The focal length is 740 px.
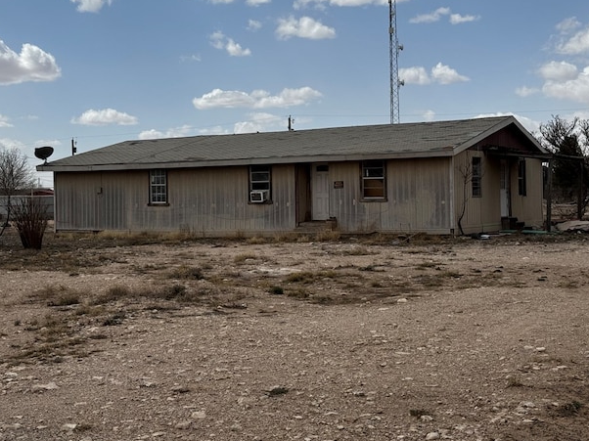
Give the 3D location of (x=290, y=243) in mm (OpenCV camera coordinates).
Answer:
(-113, 603, 18952)

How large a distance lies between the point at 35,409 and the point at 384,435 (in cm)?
243

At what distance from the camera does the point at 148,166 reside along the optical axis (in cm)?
2304

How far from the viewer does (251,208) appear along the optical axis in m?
22.1

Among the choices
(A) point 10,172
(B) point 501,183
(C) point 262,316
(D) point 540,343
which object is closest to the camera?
(D) point 540,343

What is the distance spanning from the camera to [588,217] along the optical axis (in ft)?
91.8

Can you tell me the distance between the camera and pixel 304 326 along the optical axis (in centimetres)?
761

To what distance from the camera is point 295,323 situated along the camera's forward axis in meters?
7.79

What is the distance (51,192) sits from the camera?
151 ft

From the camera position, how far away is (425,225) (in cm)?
1973

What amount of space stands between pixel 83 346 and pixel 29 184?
153 feet

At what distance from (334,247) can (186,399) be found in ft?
40.1

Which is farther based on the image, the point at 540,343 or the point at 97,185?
the point at 97,185

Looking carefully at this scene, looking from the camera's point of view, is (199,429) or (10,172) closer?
(199,429)

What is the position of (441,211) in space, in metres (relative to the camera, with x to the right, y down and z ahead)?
(3.89, -0.23, 19.52)

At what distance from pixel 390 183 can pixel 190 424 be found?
16.0 meters

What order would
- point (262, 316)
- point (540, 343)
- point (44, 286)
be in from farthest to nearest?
point (44, 286)
point (262, 316)
point (540, 343)

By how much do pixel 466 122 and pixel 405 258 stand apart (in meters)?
9.41

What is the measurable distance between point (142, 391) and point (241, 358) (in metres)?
1.10

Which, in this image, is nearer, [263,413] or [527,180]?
[263,413]

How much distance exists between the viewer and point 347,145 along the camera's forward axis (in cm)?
2155

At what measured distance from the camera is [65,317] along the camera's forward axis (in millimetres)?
8221

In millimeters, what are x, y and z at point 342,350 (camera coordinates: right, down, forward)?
(427, 1147, 6503)
